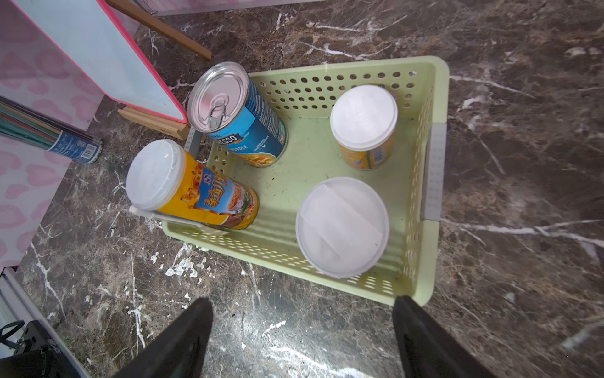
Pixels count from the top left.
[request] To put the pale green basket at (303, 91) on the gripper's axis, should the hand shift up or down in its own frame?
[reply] up
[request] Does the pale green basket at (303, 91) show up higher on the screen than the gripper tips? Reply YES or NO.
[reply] YES
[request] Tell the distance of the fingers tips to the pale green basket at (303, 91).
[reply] approx. 24.9 centimetres
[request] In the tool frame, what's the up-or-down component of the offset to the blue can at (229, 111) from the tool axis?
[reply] 5.5 centimetres up
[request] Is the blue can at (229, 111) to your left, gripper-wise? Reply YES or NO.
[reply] YES
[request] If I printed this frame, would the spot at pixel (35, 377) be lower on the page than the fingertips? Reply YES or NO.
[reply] YES
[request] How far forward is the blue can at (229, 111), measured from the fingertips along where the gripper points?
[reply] approx. 18.5 centimetres
